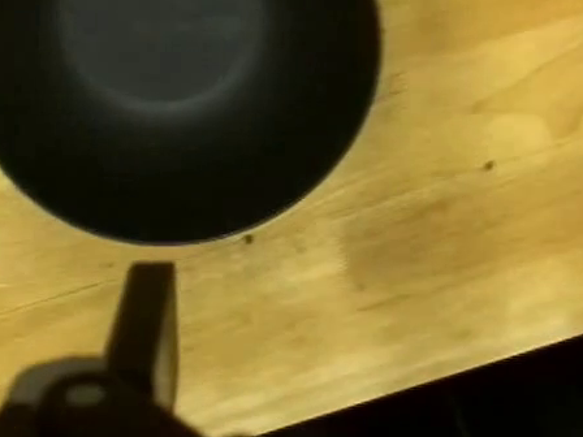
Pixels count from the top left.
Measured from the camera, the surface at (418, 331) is 54.3 cm away.
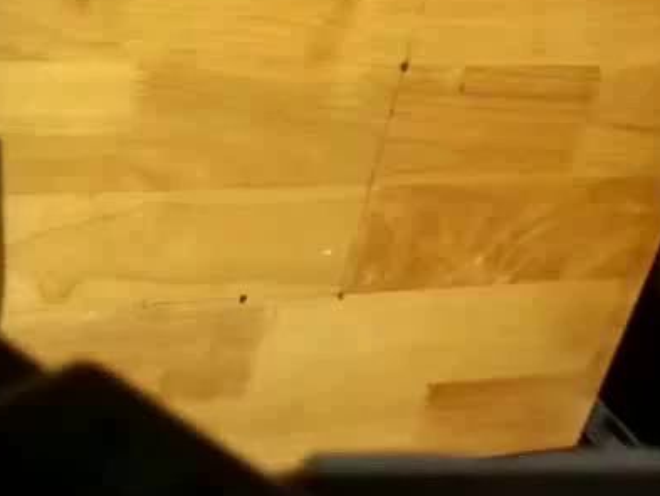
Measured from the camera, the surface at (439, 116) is 64.7 cm away.
